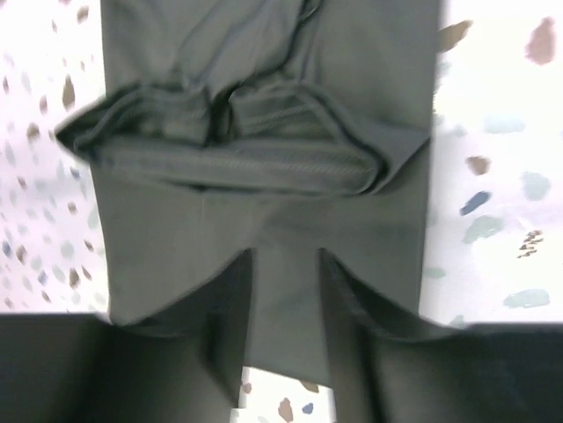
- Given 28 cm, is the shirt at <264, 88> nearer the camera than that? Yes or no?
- yes
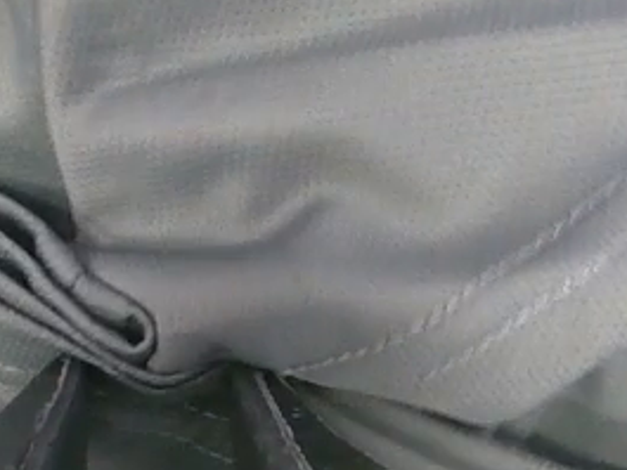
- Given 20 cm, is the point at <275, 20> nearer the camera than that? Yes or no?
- yes
